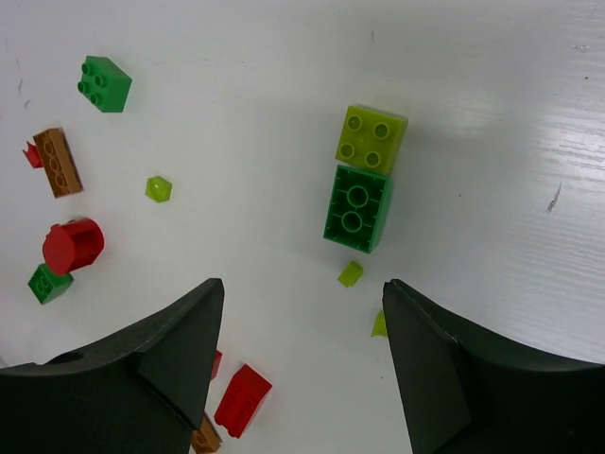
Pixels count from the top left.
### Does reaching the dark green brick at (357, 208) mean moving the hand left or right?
The answer is right.

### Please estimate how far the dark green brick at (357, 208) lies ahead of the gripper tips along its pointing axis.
76 mm more.

